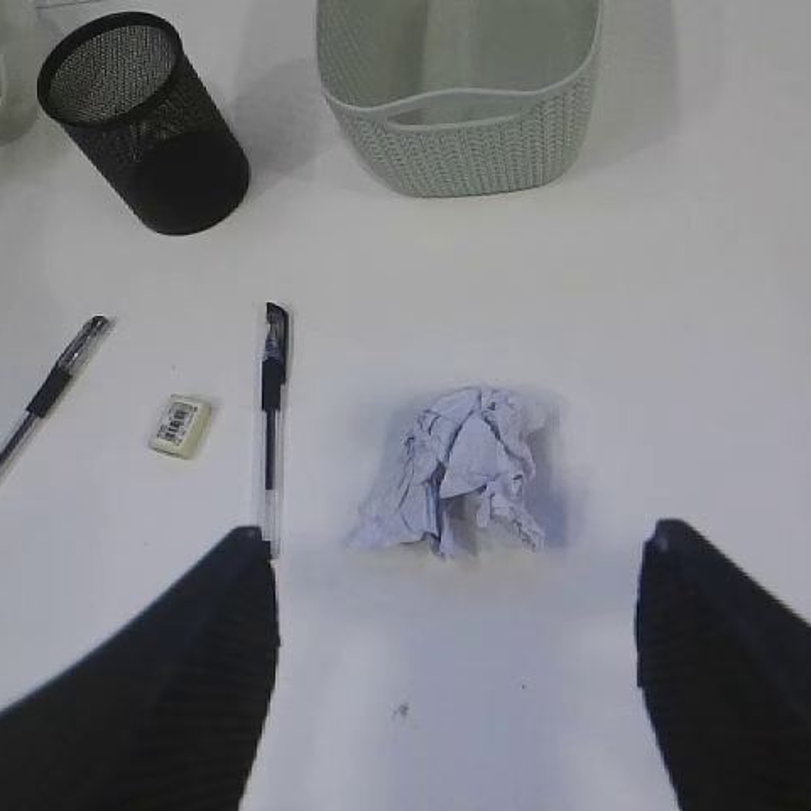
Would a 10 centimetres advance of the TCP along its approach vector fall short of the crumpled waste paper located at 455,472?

yes

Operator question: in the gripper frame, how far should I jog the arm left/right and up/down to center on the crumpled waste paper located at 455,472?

right 0.6 centimetres / down 12.9 centimetres

